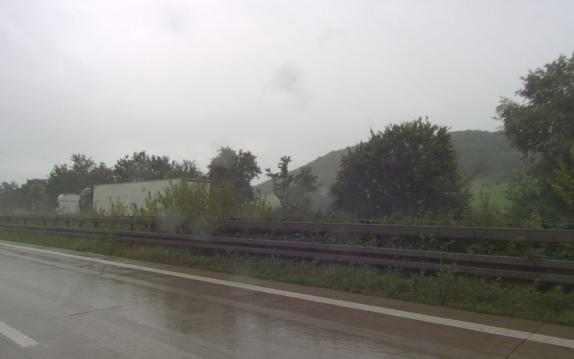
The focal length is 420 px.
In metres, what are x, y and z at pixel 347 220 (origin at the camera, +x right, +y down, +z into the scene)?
(1.20, 0.79, 8.29)

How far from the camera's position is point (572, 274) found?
5.60m

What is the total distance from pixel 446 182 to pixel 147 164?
130ft

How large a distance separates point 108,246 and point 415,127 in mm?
24909

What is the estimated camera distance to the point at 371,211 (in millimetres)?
34311

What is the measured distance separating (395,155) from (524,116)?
30.3 feet

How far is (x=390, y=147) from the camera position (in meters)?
31.5

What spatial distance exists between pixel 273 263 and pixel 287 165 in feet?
106

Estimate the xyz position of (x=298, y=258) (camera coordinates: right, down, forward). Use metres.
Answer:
(0.25, 1.60, 8.60)

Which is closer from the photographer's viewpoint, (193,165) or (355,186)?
(355,186)

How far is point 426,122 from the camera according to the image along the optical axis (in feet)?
112

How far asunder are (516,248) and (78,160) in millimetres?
77050

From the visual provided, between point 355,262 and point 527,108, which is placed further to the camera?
point 527,108

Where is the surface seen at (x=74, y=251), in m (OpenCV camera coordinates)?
(-7.50, 2.48, 14.50)

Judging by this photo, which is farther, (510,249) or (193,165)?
(193,165)

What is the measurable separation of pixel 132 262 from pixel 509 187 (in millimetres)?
31063

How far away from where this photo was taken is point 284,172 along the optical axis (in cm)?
4025

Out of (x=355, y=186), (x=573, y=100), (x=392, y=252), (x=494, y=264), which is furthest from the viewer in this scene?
(x=355, y=186)

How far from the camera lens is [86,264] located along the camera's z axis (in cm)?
1181

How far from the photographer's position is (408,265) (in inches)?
279

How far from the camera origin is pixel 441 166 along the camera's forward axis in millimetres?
30782

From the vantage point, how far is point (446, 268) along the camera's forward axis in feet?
21.9

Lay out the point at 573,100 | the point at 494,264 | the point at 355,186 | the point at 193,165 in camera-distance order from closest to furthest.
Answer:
the point at 494,264 < the point at 573,100 < the point at 355,186 < the point at 193,165
